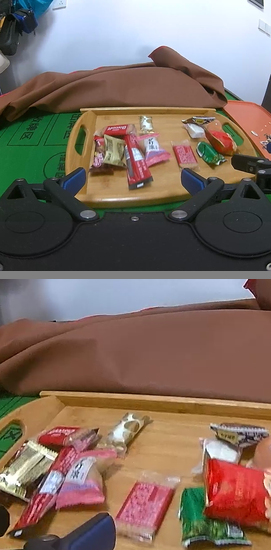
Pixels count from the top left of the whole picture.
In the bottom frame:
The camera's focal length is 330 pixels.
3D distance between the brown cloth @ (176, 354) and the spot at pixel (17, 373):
25.3 cm
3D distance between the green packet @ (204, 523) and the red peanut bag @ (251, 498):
3.8 cm
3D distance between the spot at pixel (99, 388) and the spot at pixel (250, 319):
26.6 cm
